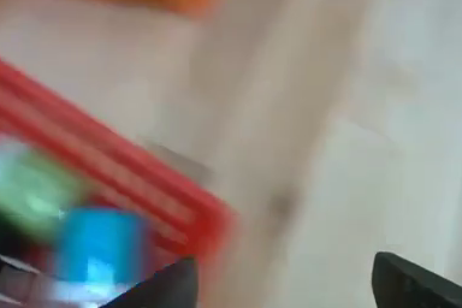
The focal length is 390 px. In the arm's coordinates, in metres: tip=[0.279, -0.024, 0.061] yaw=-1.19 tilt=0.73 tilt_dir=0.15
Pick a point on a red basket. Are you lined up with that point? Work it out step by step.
Red basket: at (143, 182)
Spot straight below the gripper: (245, 302)
Error right in the picture ≈ -0.045 m
Error up in the picture ≈ 0.034 m
Picture right, in the arm's axes = (cos(yaw), sin(yaw)) = (cos(-1.19), sin(-1.19)) = (0.372, -0.928)
Picture up, in the arm's axes = (-sin(yaw), cos(yaw)) = (0.928, 0.372)
Move = error right · picture right + error up · picture up = -0.045 · (0.372, -0.928) + 0.034 · (0.928, 0.372) = (0.015, 0.054) m
New position = tip + move = (0.279, -0.024) + (0.015, 0.054) = (0.294, 0.030) m
Distance to move = √(0.015² + 0.054²) = 0.056 m
Lined up (within 0.02 m)? 0.056 ≥ 0.02, so no
